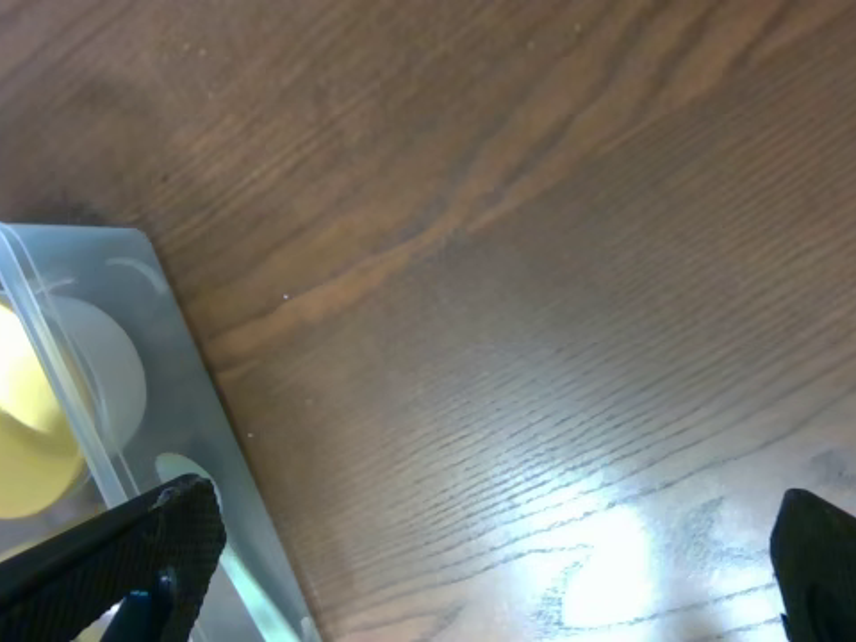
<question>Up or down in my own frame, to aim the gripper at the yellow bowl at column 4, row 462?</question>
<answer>down</answer>
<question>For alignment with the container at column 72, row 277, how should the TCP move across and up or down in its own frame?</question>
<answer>left by 8.0 inches and down by 1.0 inches</answer>
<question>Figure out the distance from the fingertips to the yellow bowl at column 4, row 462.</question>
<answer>around 13.3 inches</answer>
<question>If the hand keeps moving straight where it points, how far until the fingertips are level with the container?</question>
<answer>around 7.4 inches</answer>
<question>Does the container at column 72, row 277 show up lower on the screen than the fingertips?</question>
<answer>no</answer>
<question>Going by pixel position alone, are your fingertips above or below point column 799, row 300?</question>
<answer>below</answer>
